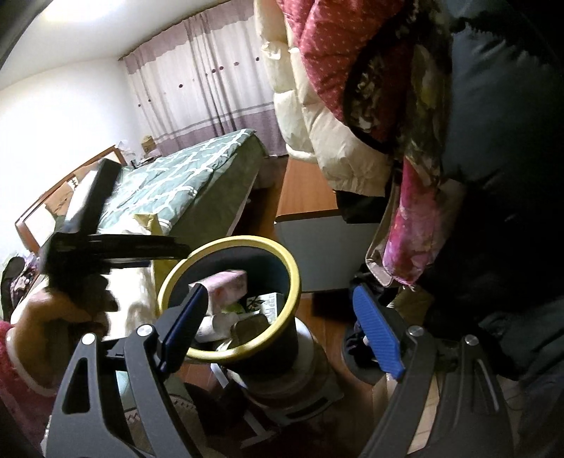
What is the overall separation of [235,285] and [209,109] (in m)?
2.993

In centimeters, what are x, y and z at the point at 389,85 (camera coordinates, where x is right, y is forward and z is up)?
(9.7, 14.2, 12.9)

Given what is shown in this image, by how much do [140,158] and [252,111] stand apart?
6.555 ft

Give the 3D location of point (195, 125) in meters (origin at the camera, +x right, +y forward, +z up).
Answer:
(-1.238, 2.724, 1.533)

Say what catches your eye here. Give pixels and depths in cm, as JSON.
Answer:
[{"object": "bin", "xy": [292, 278], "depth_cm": 29.0}, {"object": "carton", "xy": [227, 285], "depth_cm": 35.4}]

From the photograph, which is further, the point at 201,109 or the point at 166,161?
the point at 201,109

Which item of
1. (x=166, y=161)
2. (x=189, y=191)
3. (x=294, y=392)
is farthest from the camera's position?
(x=166, y=161)

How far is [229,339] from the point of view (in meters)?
0.323

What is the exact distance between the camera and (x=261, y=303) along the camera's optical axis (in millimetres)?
393

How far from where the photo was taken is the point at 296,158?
1.244ft

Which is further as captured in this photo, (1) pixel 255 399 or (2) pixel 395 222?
(1) pixel 255 399

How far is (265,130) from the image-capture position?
267.0 cm

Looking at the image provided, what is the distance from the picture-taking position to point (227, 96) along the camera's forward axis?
246.8 centimetres

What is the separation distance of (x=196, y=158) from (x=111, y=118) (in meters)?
2.252

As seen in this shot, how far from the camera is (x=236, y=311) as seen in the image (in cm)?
39.0

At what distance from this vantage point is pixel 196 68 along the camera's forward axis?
2.208 metres

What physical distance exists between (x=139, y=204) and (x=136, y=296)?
107.0cm

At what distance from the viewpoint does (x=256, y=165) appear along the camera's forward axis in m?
1.914
